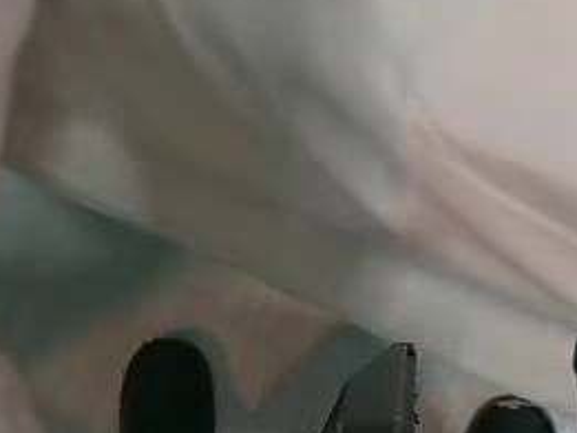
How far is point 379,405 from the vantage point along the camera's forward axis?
3.61 inches

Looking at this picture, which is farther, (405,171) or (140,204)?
(140,204)

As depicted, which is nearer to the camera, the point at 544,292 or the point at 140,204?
the point at 544,292

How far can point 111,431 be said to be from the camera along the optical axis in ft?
2.390

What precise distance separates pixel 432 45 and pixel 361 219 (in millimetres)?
56

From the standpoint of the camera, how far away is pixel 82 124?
0.252 m

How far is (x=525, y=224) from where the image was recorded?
0.594ft

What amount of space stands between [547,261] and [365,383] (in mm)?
102

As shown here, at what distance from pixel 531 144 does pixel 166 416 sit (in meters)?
0.552

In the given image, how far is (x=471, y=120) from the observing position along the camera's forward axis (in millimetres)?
170

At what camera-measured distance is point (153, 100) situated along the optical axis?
0.731ft

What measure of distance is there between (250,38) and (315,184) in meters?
0.043

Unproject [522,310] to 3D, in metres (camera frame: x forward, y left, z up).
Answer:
(0.226, -0.061, -0.024)

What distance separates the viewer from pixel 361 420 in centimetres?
8.9

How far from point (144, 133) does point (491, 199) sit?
10.1 centimetres

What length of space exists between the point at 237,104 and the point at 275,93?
0.045 feet

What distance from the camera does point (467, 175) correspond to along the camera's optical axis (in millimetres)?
178

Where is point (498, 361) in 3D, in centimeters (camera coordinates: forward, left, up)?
(25.5, -6.2, -4.2)

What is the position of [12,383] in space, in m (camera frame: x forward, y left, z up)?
(0.203, 0.060, -0.037)

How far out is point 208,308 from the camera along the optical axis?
726 millimetres
